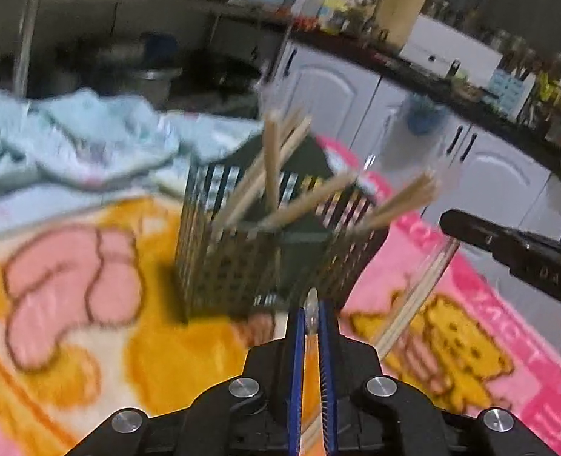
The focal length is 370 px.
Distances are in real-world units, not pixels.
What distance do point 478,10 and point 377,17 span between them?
1.965ft

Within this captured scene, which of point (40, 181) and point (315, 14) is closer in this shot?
point (40, 181)

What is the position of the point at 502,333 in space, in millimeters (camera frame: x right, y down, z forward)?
(311, 151, 446)

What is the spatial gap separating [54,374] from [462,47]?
2060mm

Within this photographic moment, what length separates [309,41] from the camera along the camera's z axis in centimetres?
140.1

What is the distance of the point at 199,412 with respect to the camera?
0.070m

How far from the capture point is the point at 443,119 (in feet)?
4.258

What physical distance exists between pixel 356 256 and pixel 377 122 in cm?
122.9

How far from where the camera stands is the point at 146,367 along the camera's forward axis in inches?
10.33

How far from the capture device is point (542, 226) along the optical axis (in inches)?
45.99

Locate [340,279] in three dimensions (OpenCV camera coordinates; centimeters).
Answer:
(5.8, 5.0, 35.9)

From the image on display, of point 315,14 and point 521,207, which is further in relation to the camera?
point 315,14

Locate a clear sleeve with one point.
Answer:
(412, 305)

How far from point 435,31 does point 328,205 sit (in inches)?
69.81

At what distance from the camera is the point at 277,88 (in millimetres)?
1546

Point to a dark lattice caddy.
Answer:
(246, 266)

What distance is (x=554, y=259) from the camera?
0.155m

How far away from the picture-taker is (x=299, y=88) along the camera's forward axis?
1.507 meters

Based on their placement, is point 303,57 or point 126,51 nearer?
point 126,51
